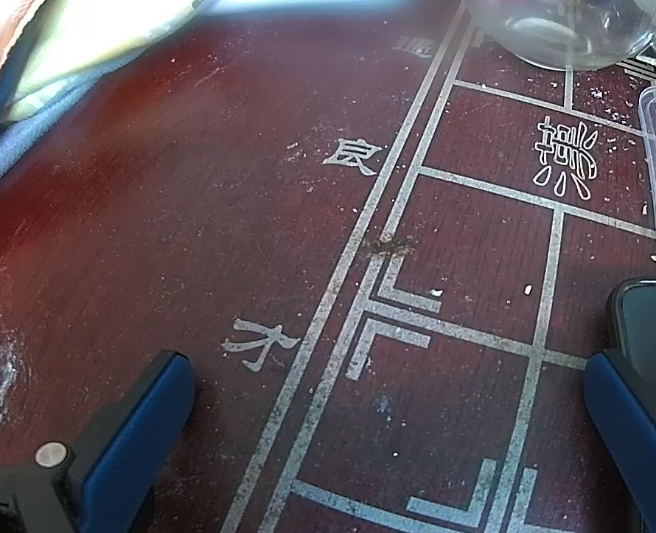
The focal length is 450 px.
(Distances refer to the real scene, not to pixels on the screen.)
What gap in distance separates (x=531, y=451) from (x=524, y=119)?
0.380ft

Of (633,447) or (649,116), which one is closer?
(633,447)

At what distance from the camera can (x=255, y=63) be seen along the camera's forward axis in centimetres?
16.9

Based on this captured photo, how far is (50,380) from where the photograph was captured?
0.357 ft

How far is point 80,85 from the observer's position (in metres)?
0.152

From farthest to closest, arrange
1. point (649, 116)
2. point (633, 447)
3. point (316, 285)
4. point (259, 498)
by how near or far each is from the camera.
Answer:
1. point (649, 116)
2. point (316, 285)
3. point (259, 498)
4. point (633, 447)

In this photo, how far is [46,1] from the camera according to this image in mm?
115

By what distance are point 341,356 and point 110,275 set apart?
72mm

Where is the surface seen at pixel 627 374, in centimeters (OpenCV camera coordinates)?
(6.4, 2.5, 8.2)

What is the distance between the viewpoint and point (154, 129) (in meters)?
0.153

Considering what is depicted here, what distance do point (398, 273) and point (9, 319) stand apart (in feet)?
0.401

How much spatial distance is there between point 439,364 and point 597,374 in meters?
0.039

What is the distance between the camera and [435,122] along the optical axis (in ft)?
0.486

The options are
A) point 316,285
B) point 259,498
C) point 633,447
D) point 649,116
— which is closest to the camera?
point 633,447

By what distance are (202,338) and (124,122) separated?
9.5 cm

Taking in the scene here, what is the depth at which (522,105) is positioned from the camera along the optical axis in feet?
0.502

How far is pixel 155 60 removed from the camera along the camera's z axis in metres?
0.175

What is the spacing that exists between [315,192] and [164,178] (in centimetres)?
5.2

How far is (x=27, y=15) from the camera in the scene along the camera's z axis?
0.343ft

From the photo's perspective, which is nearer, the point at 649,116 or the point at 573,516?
the point at 573,516

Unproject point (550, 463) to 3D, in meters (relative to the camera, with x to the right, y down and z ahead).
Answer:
(0.051, 0.047, 0.090)

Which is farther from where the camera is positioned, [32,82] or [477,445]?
[32,82]

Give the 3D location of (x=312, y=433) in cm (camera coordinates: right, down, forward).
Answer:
(-0.4, 3.9, 10.0)
